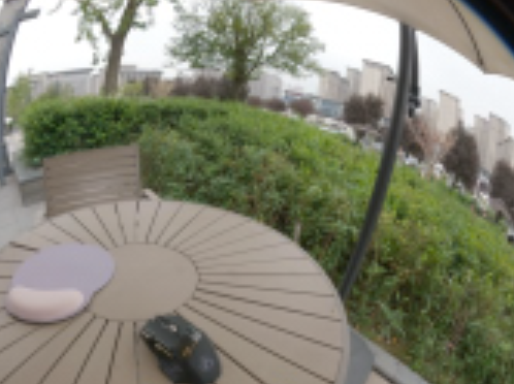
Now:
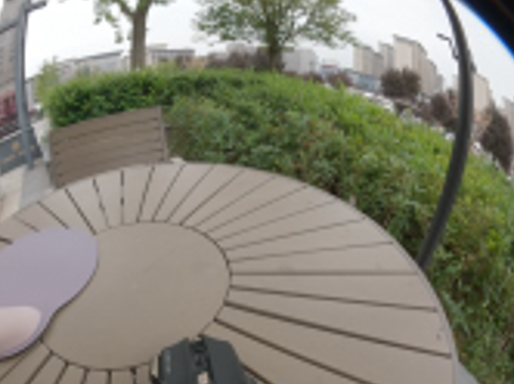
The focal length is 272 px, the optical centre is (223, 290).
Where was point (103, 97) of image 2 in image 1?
[77, 121]
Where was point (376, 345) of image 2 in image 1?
[286, 312]
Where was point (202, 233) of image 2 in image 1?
[180, 252]
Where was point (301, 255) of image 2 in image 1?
[243, 265]
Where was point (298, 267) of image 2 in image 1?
[240, 272]
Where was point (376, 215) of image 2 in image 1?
[318, 239]
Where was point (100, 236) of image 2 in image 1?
[112, 251]
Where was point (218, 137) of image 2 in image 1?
[180, 168]
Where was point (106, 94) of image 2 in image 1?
[80, 118]
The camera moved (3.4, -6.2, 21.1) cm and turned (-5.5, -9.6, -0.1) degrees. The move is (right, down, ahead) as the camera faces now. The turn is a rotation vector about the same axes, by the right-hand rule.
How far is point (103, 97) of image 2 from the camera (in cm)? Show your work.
Match in image 1: (77, 121)
Lens distortion: too large to triangulate
Depth by eye ≈ 246.3 cm
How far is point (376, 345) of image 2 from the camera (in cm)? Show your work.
Match in image 1: (286, 312)
Lens distortion: too large to triangulate
Depth by eye ≈ 24.2 cm
